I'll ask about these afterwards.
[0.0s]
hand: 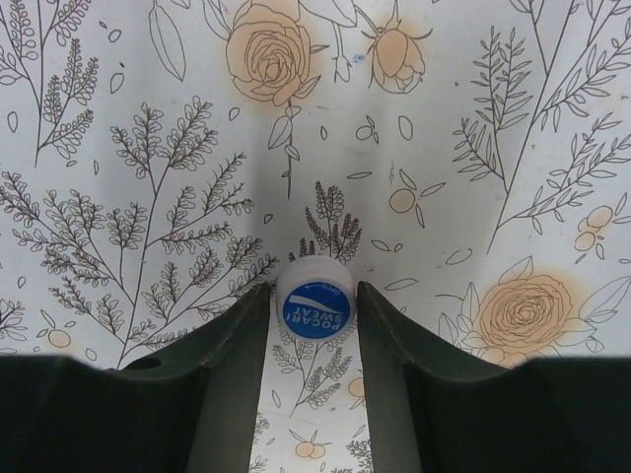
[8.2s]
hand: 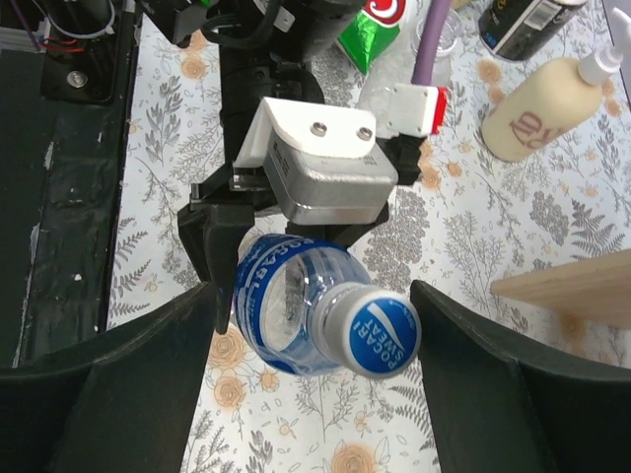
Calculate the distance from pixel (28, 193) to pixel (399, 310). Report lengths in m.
about 0.40 m
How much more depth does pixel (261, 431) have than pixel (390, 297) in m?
about 0.24 m
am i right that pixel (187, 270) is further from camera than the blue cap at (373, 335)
yes
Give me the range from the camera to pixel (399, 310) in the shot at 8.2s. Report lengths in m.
about 0.13 m
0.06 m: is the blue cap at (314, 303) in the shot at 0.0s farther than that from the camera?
yes
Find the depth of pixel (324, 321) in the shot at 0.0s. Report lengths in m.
about 0.14 m
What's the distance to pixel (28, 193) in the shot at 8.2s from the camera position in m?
about 0.38 m
